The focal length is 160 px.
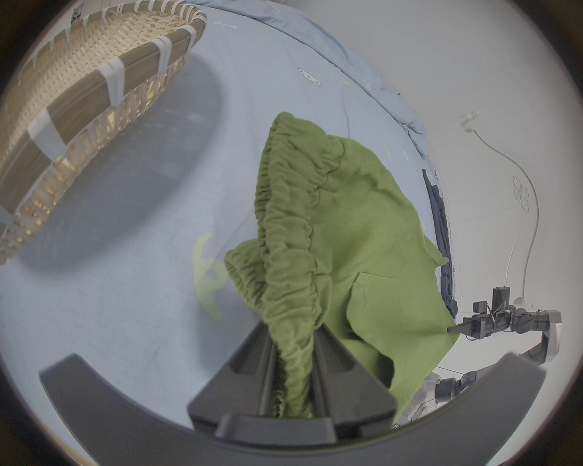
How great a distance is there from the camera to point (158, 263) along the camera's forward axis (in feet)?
0.242

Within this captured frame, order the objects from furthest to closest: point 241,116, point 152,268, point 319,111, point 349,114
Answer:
point 349,114 → point 319,111 → point 241,116 → point 152,268

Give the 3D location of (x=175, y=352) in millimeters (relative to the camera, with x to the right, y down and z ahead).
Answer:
(-70, 73, 66)

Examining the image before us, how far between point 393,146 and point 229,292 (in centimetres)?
51.0

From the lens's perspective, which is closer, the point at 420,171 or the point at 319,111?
the point at 319,111

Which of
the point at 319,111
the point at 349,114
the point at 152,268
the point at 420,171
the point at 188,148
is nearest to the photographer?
the point at 152,268

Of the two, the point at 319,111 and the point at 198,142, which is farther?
the point at 319,111

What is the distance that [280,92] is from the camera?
0.159m

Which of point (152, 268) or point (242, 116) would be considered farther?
point (242, 116)

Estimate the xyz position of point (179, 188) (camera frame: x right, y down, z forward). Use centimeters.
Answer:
(-7.3, -2.9, 8.8)

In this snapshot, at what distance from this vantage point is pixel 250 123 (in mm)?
126

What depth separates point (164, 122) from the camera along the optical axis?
85 mm

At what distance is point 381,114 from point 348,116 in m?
0.320

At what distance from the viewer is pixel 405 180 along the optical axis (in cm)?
33.6

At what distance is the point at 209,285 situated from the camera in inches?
3.44

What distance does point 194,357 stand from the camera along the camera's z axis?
0.071m

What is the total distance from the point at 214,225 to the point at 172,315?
62 millimetres

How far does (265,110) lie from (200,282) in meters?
0.171

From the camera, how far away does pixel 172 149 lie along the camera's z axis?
0.286 feet

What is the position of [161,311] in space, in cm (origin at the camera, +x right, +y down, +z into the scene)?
(-7.5, 4.6, 6.9)

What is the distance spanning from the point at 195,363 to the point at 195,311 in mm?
36

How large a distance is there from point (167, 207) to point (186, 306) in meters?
0.062

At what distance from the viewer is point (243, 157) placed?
0.116 metres
